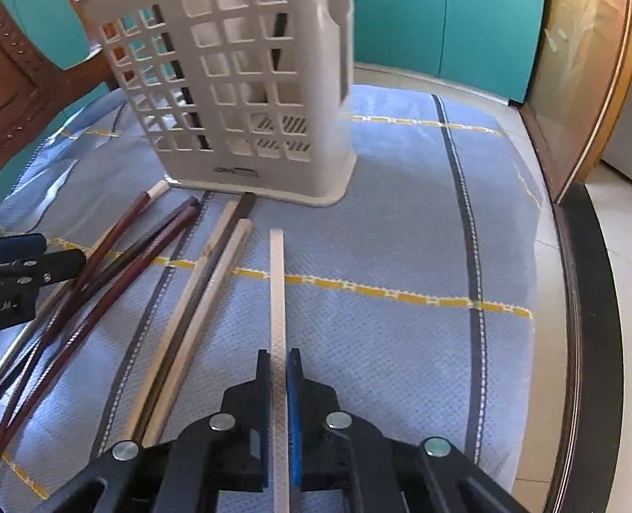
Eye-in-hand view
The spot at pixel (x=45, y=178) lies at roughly 230 millimetres from the camera.
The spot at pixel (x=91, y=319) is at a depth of 145 millimetres.
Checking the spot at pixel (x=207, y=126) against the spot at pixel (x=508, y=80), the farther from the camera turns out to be the spot at pixel (x=508, y=80).
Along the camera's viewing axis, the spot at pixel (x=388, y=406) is 116 millimetres out.
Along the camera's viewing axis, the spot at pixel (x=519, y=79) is 1036 millimetres out.
